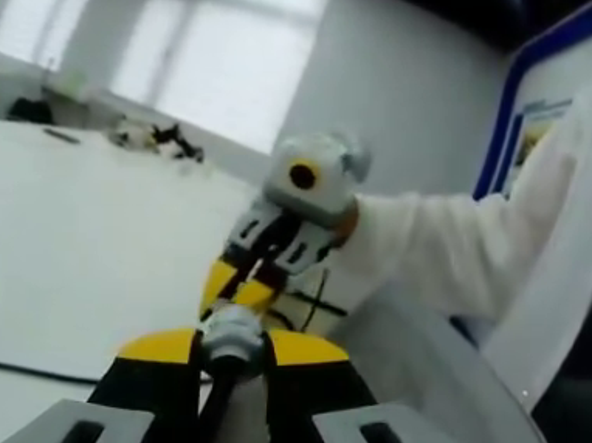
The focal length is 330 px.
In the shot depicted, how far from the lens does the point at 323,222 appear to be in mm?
293

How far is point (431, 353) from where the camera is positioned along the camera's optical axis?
22.0cm

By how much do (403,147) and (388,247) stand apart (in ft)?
7.207

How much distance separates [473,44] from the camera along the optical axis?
2.174 m

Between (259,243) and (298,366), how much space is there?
0.197 m

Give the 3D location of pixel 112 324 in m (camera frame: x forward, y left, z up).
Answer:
(0.363, 0.229, -0.141)

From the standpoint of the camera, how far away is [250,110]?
2.339m

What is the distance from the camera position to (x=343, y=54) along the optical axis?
88.12 inches

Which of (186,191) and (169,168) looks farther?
(169,168)

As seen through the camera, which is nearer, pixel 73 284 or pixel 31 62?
pixel 73 284

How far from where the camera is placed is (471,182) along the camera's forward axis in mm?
2353

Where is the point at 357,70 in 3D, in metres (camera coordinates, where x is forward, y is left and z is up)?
(2.258, -0.499, 1.105)

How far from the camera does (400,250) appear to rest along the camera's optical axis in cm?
34.8

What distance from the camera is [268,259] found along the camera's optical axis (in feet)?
0.944

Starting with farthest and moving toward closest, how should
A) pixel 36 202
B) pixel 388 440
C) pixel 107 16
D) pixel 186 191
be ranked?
pixel 107 16
pixel 186 191
pixel 36 202
pixel 388 440

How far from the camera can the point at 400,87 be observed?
7.447ft

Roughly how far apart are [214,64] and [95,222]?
2083 mm

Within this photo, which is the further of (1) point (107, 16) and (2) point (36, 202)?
(1) point (107, 16)

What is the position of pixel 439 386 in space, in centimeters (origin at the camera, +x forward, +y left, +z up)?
(19.1, -10.3, -11.4)

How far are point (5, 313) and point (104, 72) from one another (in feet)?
9.075

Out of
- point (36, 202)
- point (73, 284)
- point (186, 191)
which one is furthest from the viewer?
point (186, 191)

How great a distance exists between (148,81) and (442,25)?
2503 mm

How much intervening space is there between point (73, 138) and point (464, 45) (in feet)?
9.251
